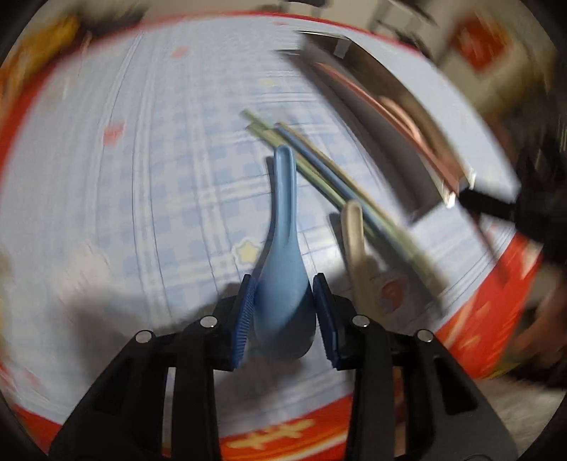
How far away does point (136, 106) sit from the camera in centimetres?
15.6

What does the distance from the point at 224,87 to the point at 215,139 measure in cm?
7.5

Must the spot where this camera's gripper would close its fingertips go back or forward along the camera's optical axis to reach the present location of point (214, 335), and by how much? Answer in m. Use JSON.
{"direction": "back", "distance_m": 0.060}

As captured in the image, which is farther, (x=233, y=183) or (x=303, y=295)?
(x=233, y=183)

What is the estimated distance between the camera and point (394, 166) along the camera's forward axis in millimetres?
200

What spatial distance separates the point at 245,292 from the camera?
10.0cm

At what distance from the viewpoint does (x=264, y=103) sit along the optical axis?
0.615ft

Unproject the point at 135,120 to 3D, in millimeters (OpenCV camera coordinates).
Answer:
(-137, -99, 151)

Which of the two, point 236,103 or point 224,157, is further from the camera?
point 236,103

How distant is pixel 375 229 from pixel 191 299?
0.466 feet

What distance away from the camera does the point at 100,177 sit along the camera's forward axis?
0.128 metres

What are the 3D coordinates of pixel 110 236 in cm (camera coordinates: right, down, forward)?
(-12.3, 0.6, 11.9)

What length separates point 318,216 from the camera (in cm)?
16.1

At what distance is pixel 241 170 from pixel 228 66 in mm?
155

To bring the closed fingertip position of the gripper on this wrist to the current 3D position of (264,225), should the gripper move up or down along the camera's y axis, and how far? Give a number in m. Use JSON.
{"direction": "up", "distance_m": 0.036}

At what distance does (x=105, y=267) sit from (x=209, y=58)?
0.253 meters

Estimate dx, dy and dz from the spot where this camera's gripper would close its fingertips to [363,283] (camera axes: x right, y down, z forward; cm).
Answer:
(5.8, 0.6, 1.7)

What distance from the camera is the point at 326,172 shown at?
0.168m

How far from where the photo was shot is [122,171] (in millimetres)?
135

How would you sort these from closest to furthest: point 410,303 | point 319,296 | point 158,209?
1. point 319,296
2. point 158,209
3. point 410,303

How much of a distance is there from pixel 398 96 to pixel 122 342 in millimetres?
382

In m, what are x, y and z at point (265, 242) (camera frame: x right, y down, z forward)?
(-0.012, 0.010, 0.146)

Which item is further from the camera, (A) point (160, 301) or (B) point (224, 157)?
(B) point (224, 157)

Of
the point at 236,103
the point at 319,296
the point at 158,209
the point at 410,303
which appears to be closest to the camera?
the point at 319,296

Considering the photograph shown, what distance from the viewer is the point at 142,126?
151 mm

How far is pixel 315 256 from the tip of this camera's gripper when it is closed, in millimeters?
33

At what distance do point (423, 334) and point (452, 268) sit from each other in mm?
179
